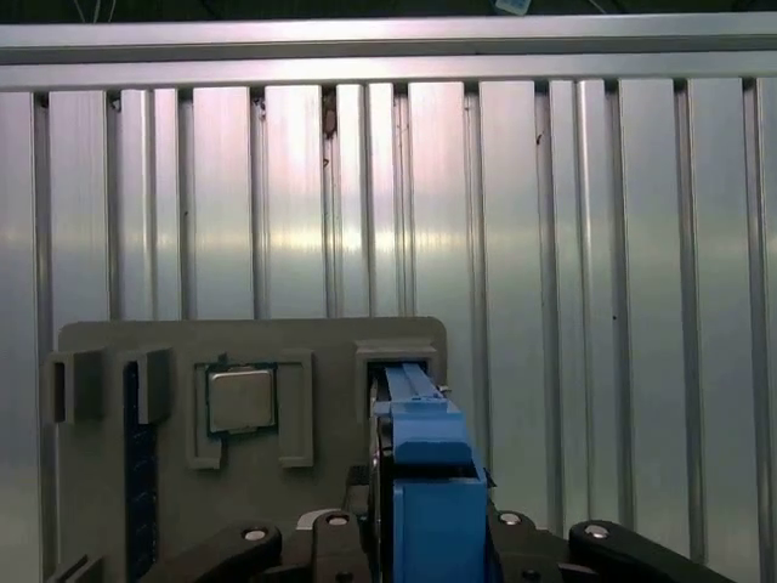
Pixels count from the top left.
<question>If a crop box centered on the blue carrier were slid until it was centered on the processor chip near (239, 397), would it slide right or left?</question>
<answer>left</answer>
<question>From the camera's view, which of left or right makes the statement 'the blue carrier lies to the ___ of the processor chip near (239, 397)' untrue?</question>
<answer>left</answer>
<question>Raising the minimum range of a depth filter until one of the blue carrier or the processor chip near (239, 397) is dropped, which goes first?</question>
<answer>the blue carrier</answer>
